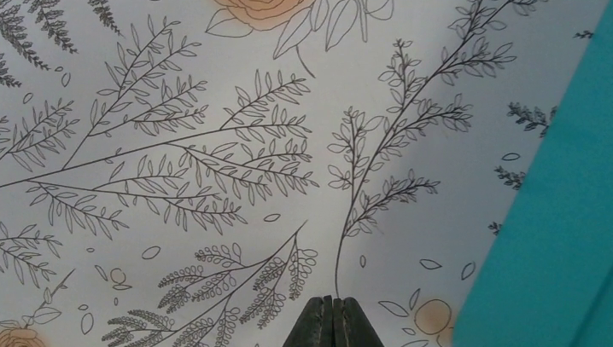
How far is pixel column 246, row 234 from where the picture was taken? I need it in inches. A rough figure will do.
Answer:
5 inches
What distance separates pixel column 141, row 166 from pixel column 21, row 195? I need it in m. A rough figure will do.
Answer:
0.05 metres
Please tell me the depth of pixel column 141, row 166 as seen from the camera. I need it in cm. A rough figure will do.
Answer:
13 centimetres
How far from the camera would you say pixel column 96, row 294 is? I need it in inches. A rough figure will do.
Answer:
6 inches
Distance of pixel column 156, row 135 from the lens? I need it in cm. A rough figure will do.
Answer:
13 centimetres
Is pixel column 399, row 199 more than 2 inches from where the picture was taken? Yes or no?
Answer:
Yes
